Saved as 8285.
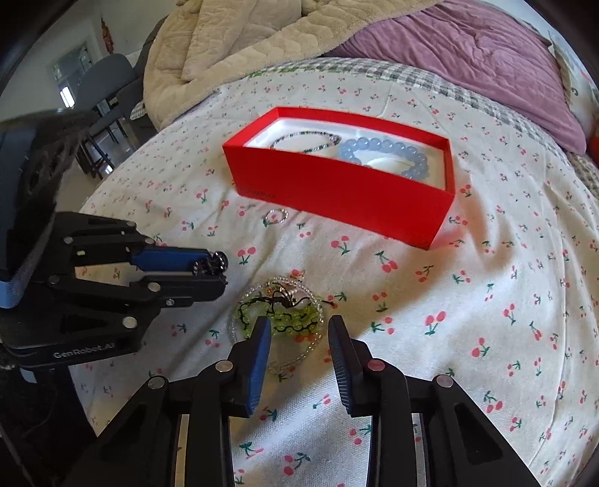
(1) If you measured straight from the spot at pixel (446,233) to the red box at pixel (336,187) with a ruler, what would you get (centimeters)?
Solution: Approx. 9.9 cm
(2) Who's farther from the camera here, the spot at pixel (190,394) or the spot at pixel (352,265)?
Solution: The spot at pixel (352,265)
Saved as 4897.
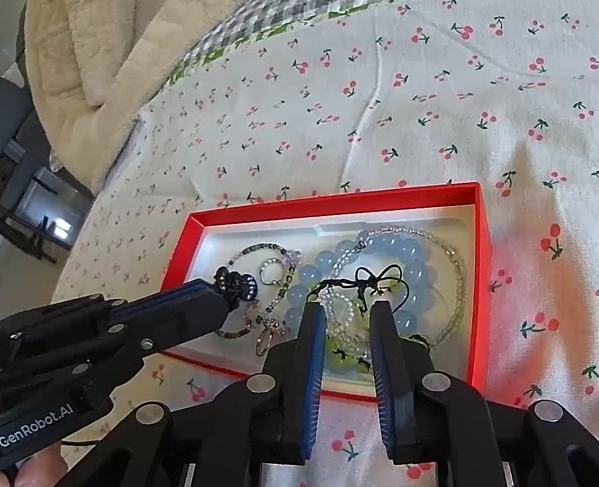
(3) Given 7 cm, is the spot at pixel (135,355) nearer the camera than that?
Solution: No
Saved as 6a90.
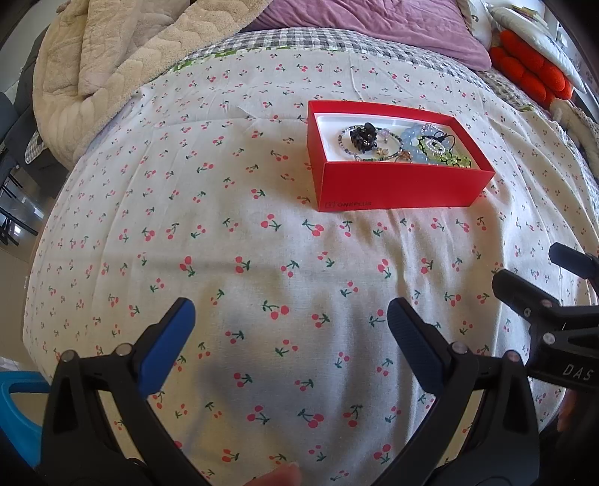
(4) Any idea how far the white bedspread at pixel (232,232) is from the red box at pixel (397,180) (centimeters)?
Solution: Approx. 13.8 cm
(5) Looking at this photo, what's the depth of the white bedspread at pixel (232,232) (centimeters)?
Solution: Approx. 18.4 cm
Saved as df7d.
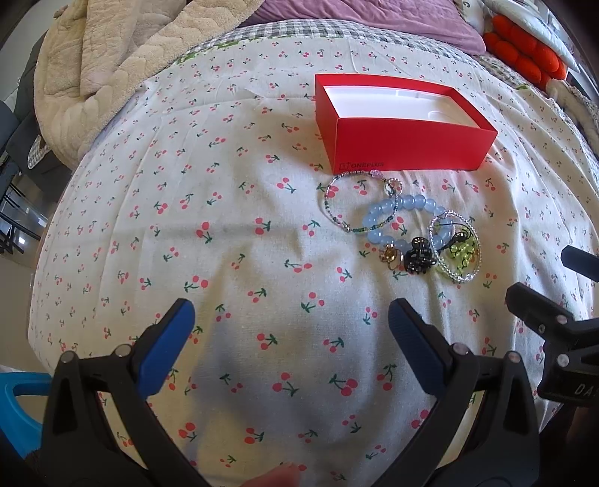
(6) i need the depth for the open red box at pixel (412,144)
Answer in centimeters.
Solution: Approx. 16.3 cm
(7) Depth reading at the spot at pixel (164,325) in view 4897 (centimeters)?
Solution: Approx. 14.3 cm
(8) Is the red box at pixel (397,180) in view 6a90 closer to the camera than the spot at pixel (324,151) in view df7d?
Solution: Yes
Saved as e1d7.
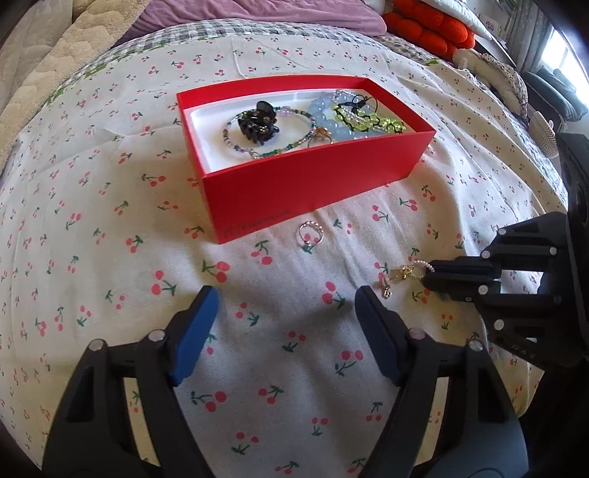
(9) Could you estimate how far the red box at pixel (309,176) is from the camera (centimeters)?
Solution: Approx. 11.7 cm
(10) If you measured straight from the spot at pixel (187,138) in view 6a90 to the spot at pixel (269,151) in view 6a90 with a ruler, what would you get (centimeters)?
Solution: Approx. 11.6 cm
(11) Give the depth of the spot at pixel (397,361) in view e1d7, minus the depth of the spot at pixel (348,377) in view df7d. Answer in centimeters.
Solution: -5.4 cm
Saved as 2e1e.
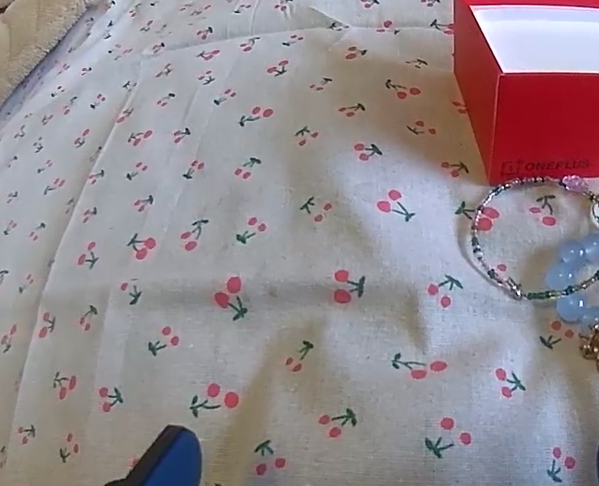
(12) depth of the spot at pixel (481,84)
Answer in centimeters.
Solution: Approx. 18.0 cm
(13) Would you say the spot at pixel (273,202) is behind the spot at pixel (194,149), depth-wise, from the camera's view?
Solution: No
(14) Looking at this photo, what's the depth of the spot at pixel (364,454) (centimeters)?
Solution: Approx. 13.5 cm
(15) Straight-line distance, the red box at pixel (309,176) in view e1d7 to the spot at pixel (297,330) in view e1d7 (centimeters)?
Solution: Approx. 8.2 cm
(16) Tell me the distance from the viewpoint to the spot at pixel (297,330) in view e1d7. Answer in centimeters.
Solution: Approx. 11.4 cm
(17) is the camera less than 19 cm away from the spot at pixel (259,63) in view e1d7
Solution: No
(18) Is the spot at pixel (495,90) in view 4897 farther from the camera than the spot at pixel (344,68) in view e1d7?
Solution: No
